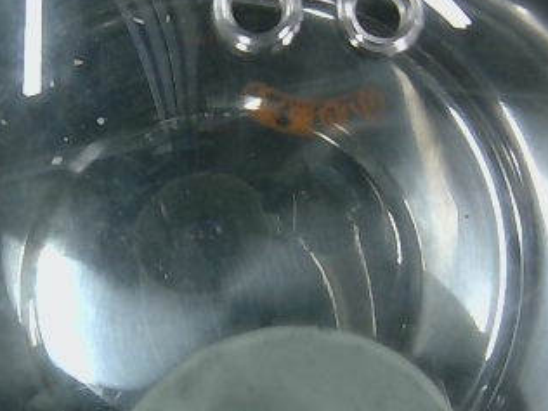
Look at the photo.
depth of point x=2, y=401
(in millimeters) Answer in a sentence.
The z-distance from the camera to point x=2, y=401 is 255 millimeters.
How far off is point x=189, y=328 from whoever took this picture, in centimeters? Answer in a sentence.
The camera is separated from point x=189, y=328 by 27.3 centimeters.
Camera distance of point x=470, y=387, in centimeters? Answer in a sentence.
The z-distance from the camera to point x=470, y=387 is 27.7 centimeters.
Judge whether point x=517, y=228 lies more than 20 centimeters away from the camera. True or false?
true
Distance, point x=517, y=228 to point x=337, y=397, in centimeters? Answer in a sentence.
A string stretched from point x=517, y=228 to point x=337, y=397 would measure 13.4 centimeters.
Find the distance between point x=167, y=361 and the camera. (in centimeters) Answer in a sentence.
The camera is separated from point x=167, y=361 by 27.2 centimeters.
